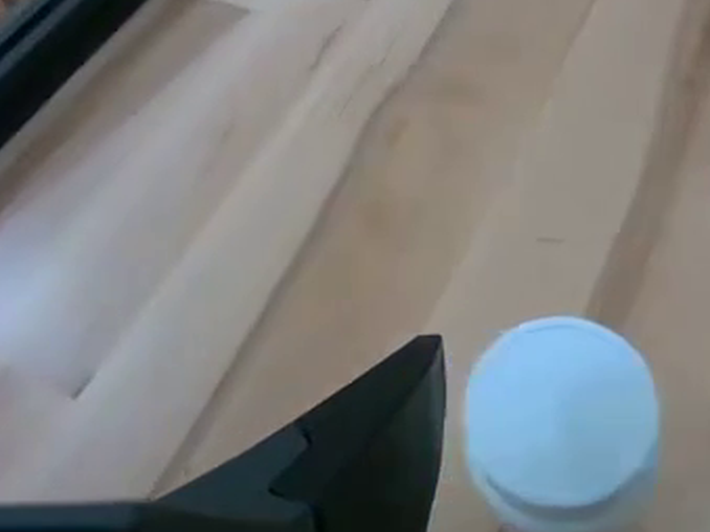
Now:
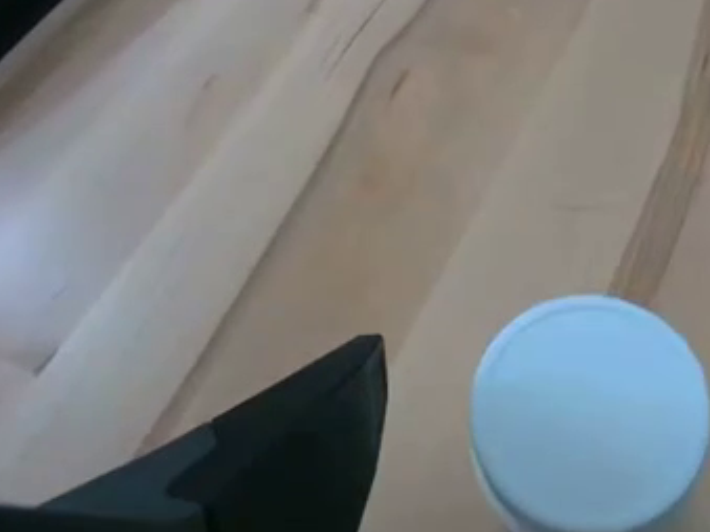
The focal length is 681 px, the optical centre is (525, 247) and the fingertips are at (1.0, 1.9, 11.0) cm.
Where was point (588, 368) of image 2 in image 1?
[559, 376]
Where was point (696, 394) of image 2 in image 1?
[646, 398]
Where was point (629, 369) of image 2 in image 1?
[592, 376]
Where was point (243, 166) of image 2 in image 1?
[259, 206]
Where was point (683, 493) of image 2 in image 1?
[636, 474]
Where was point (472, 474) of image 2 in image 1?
[467, 472]
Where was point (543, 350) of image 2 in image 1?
[523, 362]
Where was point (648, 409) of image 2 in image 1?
[607, 409]
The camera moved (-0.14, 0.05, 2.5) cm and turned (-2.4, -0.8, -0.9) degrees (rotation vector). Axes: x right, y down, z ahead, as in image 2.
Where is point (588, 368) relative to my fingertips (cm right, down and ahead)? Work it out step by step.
In image 1: (559, 376)
Lens distortion: small, but there's too little parallax to triangulate reliably
Depth ≈ 10.5 cm
Right of the camera = (x - centre x) · depth / focal length = (588 - 525) · 10.5 / 681 = 1.0 cm
Down from the camera = (y - centre y) · depth / focal length = (368 - 247) · 10.5 / 681 = 1.9 cm
From the fingertips = (right, down, depth) - fingertips = (1.0, 1.9, 10.5) - (1.0, 1.9, 11.0) = (0.0, 0.0, -0.5) cm
Between the fingers? yes
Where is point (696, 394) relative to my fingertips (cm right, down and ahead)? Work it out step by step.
In image 1: (646, 398)
Lens distortion: small
With the camera's turn undone = (646, 398) rotated by (2.4, 0.8, 0.9) degrees = (653, 371)
Parallax in x = 653 - 696 = -43 px
Pixels from centre = 653 - 525 = 128 px
Depth = (focal length · move right - pixels from centre · move ahead) / parallax = (681 · (-0.14) - 128 · 2.5) / (-43) = (-95.34 - 320) / (-43) = -415.34 / (-43) = 9.7 cm
Right of the camera = (x - centre x) · depth / focal length = (696 - 525) · 9.7 / 681 = 2.4 cm
Down from the camera = (y - centre y) · depth / focal length = (394 - 247) · 9.7 / 681 = 2.1 cm
From the fingertips = (right, down, depth) - fingertips = (2.4, 2.1, 9.7) - (1.0, 1.9, 11.0) = (1.4, 0.2, -1.3) cm
Between the fingers? yes
